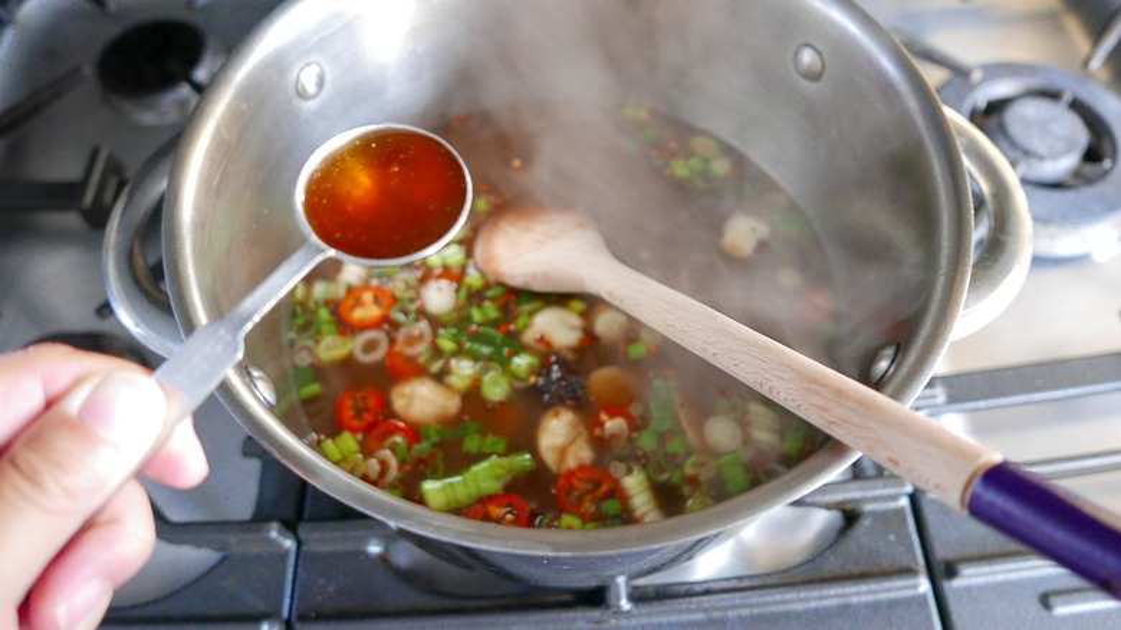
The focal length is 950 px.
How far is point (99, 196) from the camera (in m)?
0.358
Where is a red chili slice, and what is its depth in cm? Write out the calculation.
Pixel: (502, 511)
Endpoints: (467, 508), (532, 515)
Apparent size = sqrt((532 - 467)^2 + (515 - 508)^2) = 65 px
Real size ≈ 2.2 cm
Depth = focal length * real size / apparent size = 950 * 2.2 / 65 = 32.2 cm
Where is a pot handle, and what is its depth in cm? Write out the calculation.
Pixel: (1003, 233)
Endpoints: (972, 124), (995, 317)
Apparent size = sqrt((995 - 972)^2 + (317 - 124)^2) = 194 px
Real size ≈ 5.6 cm
Depth = focal length * real size / apparent size = 950 * 5.6 / 194 = 27.4 cm
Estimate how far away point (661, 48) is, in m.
0.388
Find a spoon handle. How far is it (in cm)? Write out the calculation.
Pixel: (806, 386)
Endpoints: (594, 274), (973, 478)
Apparent size = sqrt((973 - 594)^2 + (478 - 274)^2) = 430 px
Real size ≈ 11.2 cm
Depth = focal length * real size / apparent size = 950 * 11.2 / 430 = 24.7 cm
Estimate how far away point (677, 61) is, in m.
0.392
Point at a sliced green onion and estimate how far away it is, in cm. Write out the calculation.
Pixel: (474, 482)
Endpoints: (424, 501), (532, 459)
Apparent size = sqrt((532 - 424)^2 + (501 - 459)^2) = 116 px
Real size ≈ 3.9 cm
Depth = focal length * real size / apparent size = 950 * 3.9 / 116 = 31.9 cm
